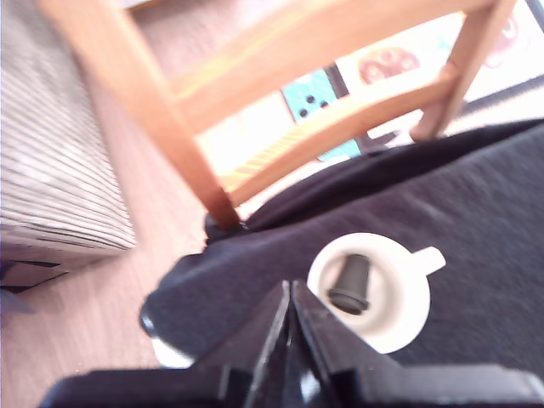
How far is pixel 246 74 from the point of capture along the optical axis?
255 millimetres

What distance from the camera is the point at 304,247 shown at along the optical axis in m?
0.35

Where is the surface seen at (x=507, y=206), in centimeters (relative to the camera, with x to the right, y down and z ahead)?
(21.2, 0.3, 35.4)

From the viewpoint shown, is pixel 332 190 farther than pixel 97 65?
Yes

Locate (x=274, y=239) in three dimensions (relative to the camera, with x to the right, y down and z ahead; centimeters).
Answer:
(0.0, 3.4, 35.3)

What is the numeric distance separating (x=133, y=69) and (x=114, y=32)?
0.076ft

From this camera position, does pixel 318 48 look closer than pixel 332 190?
Yes

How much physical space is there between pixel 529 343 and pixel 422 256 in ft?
0.38

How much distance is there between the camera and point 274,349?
0.315ft

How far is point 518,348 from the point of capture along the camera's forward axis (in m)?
0.33

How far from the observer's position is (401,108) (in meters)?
0.39

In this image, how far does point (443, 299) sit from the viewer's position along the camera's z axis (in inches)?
13.29

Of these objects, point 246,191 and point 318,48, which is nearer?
point 318,48

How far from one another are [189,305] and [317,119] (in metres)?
0.20

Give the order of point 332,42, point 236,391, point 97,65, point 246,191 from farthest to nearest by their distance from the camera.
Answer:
point 246,191 > point 332,42 > point 97,65 > point 236,391

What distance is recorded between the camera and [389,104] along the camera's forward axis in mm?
371

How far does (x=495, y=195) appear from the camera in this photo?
0.36 m

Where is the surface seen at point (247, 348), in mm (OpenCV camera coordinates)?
(-6, 33, 86)

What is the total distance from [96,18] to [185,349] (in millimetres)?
260

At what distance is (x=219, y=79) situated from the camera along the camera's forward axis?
248mm

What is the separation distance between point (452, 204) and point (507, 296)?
91 mm

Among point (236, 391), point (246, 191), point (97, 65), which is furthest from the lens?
point (246, 191)
